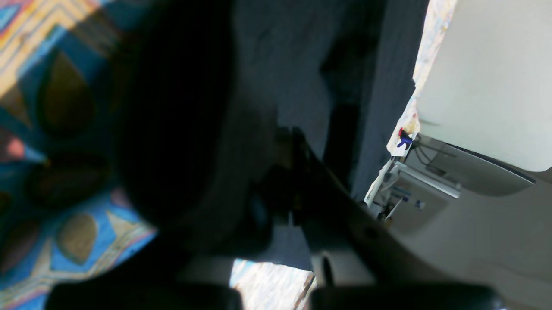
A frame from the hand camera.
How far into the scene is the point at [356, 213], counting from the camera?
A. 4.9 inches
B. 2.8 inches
B
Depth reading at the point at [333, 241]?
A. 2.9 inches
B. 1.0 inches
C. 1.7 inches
A
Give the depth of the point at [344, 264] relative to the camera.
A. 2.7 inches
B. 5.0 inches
A
